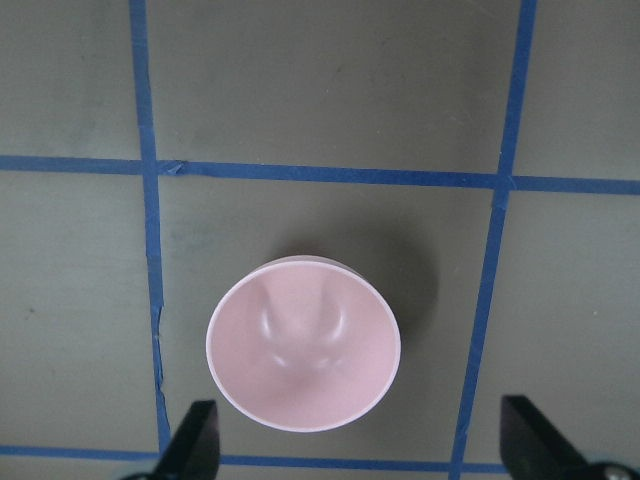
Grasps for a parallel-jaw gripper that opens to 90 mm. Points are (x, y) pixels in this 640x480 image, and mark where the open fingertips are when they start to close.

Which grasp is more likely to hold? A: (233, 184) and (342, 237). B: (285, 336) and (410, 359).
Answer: B

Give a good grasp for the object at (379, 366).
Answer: [[197, 370], [290, 304]]

